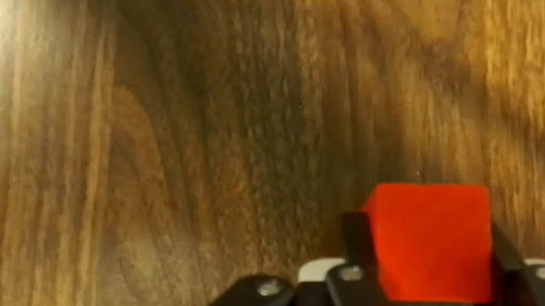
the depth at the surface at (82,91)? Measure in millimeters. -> 204
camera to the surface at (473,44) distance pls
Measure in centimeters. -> 22.1
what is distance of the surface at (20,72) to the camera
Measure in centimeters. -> 20.3
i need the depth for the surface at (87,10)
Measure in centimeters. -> 21.0
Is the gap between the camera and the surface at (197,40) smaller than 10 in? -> yes
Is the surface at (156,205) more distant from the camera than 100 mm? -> yes
